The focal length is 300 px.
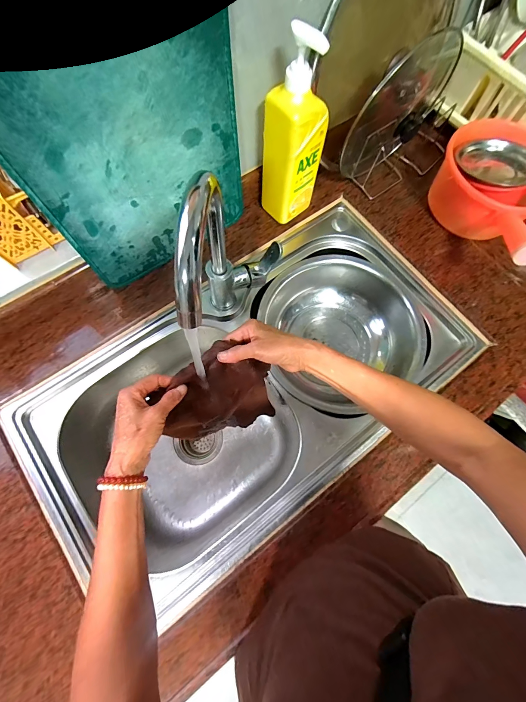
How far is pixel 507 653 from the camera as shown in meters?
0.172

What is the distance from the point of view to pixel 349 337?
27.44 inches

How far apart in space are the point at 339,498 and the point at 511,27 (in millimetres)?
958

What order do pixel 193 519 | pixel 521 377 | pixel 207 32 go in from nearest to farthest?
pixel 207 32
pixel 521 377
pixel 193 519

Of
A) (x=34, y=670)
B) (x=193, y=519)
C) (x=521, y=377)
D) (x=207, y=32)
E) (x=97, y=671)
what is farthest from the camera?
(x=193, y=519)

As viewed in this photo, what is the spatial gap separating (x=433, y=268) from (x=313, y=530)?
540 mm

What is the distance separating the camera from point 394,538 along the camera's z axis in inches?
15.90

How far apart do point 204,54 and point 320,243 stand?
353 millimetres

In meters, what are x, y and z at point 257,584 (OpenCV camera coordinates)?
(-0.008, 0.333, 0.430)

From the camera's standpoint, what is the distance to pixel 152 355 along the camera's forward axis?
62.9cm

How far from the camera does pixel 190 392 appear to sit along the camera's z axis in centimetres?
41.1

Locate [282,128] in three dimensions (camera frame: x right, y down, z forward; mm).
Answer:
(28, -328, 443)

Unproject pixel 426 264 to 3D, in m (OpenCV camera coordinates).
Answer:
(0.335, -0.177, 0.615)

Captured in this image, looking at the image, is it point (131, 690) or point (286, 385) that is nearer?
point (131, 690)

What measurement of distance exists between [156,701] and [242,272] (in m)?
0.511

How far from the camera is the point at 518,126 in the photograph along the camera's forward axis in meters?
0.585

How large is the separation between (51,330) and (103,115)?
36.1 centimetres

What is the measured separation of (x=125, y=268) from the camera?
0.539 meters

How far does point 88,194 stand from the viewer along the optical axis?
401 millimetres

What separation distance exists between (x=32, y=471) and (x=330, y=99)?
33.75 inches

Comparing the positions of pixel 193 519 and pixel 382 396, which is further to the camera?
pixel 193 519

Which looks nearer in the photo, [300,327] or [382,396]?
[382,396]

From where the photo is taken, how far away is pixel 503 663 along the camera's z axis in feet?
0.551
